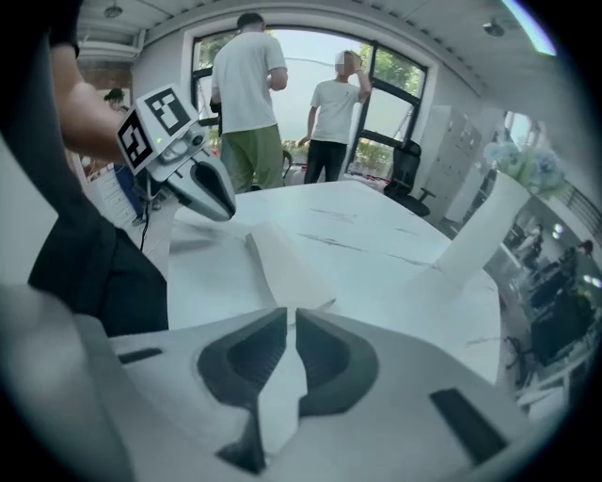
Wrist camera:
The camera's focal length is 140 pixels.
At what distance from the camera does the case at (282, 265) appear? 19.9 centimeters.
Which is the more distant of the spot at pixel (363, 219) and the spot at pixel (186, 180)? The spot at pixel (363, 219).
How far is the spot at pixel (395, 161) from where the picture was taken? 139.6 centimeters.
